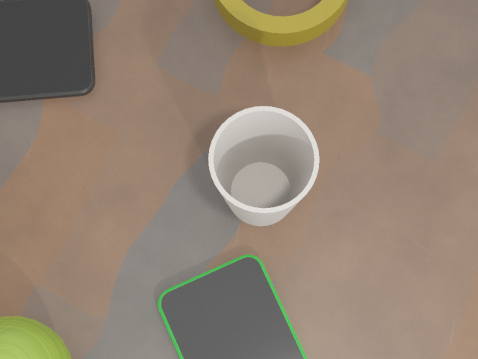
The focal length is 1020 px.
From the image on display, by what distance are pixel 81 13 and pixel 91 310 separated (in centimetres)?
20.9

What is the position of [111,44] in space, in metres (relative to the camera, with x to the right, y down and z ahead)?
(-0.091, -0.096, 0.726)

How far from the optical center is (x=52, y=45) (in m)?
0.717

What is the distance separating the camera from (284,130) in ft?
2.109

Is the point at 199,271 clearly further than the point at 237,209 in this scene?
Yes

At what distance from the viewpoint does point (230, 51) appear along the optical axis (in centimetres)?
72.5

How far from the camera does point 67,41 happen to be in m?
0.718

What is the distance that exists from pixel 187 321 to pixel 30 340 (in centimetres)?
10.7

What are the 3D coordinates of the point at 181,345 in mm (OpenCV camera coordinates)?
(-37, 108, 666)

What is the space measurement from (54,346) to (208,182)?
0.156 metres

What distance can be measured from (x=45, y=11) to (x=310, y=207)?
0.763ft

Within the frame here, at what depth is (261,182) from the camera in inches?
27.45

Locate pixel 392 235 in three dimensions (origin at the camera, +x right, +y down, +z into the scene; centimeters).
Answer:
(10.4, 3.8, 69.2)

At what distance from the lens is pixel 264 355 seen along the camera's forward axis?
0.664m

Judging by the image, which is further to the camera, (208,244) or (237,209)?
(208,244)

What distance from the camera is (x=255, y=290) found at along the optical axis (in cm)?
67.5

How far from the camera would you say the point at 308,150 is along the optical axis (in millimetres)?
628

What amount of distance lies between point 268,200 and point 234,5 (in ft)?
0.451

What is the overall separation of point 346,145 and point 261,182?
65mm

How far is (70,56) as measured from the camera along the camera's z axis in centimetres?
71.5

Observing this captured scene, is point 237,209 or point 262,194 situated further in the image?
point 262,194
